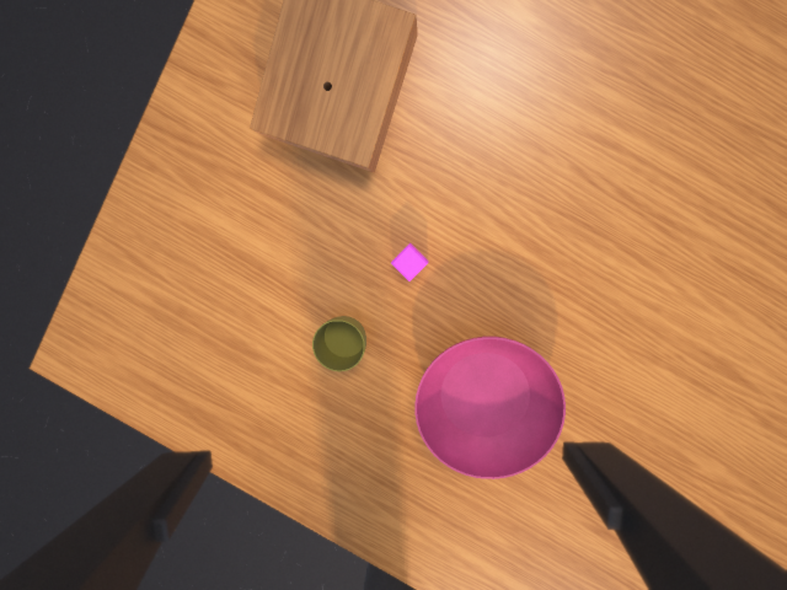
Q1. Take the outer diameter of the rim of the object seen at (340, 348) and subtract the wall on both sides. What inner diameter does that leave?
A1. approximately 4.2 centimeters

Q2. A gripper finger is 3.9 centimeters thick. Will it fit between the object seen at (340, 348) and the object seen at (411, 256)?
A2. yes

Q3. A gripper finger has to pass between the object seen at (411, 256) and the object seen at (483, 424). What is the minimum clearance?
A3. approximately 6.3 centimeters

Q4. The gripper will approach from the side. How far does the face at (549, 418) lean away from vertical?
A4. approximately 31 degrees

